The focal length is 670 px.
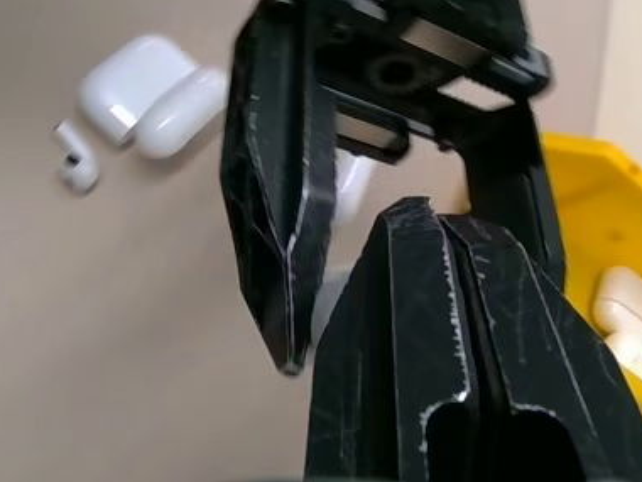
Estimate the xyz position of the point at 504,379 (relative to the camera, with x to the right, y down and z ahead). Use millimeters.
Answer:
(17, 13, 62)

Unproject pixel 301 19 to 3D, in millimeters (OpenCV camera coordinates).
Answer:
(-4, -46, 135)

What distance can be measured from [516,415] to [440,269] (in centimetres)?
1.8

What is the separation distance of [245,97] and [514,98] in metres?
0.071

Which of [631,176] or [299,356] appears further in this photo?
[631,176]

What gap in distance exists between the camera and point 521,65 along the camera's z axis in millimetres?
151

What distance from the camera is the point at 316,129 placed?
0.129 metres

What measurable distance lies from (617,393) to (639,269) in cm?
35.5

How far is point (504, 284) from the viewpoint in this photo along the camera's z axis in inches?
2.80

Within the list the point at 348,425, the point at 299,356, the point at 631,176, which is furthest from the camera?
the point at 631,176

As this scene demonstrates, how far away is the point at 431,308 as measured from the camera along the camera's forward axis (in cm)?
6.7

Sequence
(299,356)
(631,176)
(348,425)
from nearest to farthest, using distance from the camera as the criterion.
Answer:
(348,425)
(299,356)
(631,176)

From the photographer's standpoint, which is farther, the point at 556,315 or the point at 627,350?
the point at 627,350

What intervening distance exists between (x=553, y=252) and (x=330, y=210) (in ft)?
0.196

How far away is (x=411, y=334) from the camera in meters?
0.065

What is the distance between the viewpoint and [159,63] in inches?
11.71

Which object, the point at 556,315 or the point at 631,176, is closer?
the point at 556,315

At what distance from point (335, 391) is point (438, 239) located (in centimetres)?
2.1

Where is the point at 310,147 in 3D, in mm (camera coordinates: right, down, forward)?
(-2, -18, 126)

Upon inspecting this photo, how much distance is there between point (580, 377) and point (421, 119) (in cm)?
11.8

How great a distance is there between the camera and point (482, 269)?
7.3 centimetres

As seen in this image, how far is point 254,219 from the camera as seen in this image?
124 millimetres

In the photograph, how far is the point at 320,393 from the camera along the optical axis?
0.222 ft
